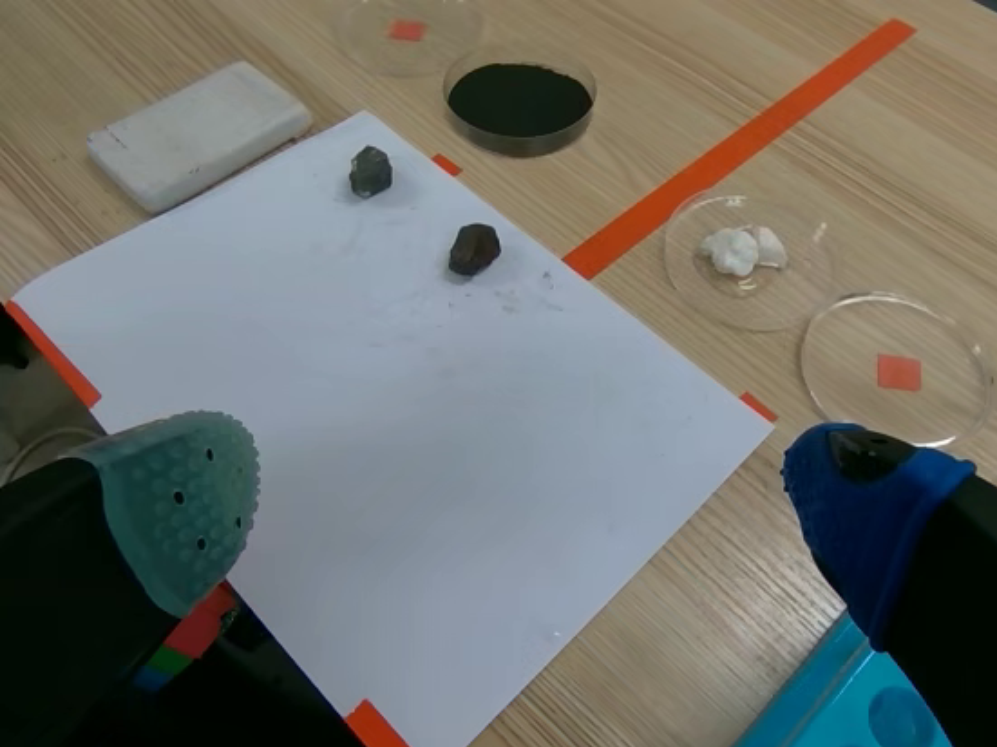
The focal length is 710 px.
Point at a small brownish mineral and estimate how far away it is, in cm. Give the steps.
Pixel: (476, 248)
Edges: (451, 250), (500, 250)
Apparent size = 500 - 451 = 49 px
True size ≈ 2.4 cm
Distance = focal length * true size / apparent size = 710 * 2.4 / 49 = 34.8 cm
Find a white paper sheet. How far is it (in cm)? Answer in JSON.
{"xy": [489, 444], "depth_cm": 31.0}
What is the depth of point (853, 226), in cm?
38.4
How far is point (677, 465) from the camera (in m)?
0.310
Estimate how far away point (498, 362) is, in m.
0.330
